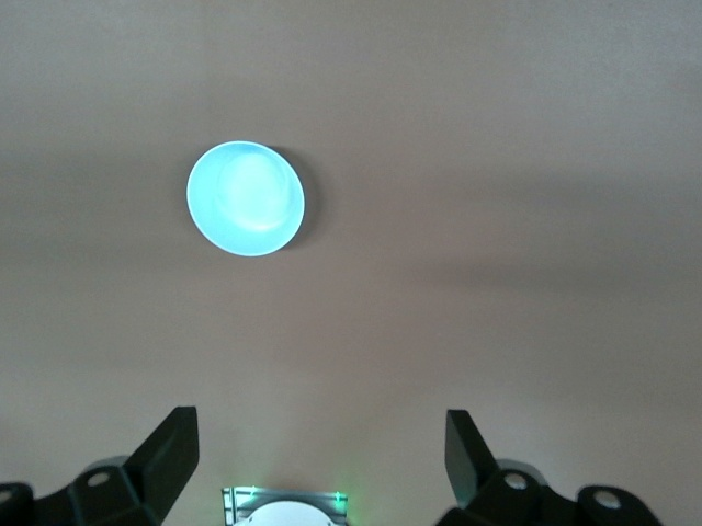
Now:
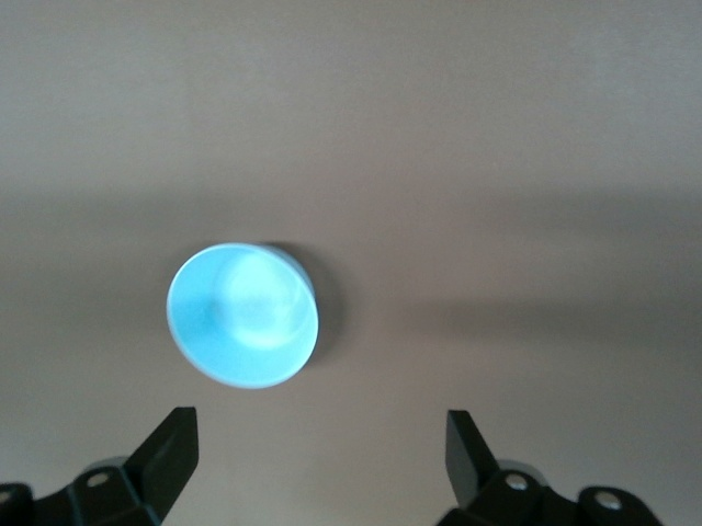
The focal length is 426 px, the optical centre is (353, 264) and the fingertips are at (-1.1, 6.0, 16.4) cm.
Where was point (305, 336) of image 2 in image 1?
[289, 224]
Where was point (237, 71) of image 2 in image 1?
[245, 4]
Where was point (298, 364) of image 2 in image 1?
[281, 243]
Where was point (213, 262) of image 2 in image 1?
[223, 157]
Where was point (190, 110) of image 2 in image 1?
[204, 32]
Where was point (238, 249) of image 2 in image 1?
[247, 145]
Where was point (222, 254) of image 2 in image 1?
[232, 150]
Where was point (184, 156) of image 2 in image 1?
[199, 70]
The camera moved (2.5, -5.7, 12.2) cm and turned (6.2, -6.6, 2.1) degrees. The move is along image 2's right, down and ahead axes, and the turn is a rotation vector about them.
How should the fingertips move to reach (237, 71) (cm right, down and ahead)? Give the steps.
Same point in image 1: (245, 4)
Lens distortion: small
Corrected for the turn = (245, 4) rotated by (-6.2, 6.6, -2.1) degrees = (293, 71)
Shift in x = 293 - 237 = 56 px
Pixels from centre = 293 - 353 = -60 px
Depth = (focal length * move right - pixels from centre * move ahead) / shift = (426 * 2.5 - (-60) * 12.2) / 56 = (1065 - (-732)) / 56 = 1797 / 56 = 32.1 cm
Right of the camera ~ -8.8 cm
Down from the camera ~ -14.7 cm
Offset = (right, down, depth) - fingertips = (-8.8, -14.7, 32.1) - (-1.1, 6.0, 16.4) = (-7.7, -20.7, 15.7) cm
If I closed now, would that point be between the fingertips? no
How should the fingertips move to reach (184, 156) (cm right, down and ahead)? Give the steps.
Same point in image 1: (199, 70)
Lens distortion: small
Corrected for the turn = (199, 70) rotated by (-6.2, 6.6, -2.1) degrees = (252, 133)
Shift in x = 252 - 184 = 68 px
Pixels from centre = 252 - 353 = -101 px
Depth = (focal length * move right - pixels from centre * move ahead) / shift = (426 * 2.5 - (-101) * 12.2) / 68 = (1065 - (-1232.2)) / 68 = 2297.2 / 68 = 33.8 cm
Right of the camera ~ -13.5 cm
Down from the camera ~ -8.7 cm
Offset = (right, down, depth) - fingertips = (-13.5, -8.7, 33.8) - (-1.1, 6.0, 16.4) = (-12.4, -14.7, 17.4) cm
If I closed now, would that point be between the fingertips? no
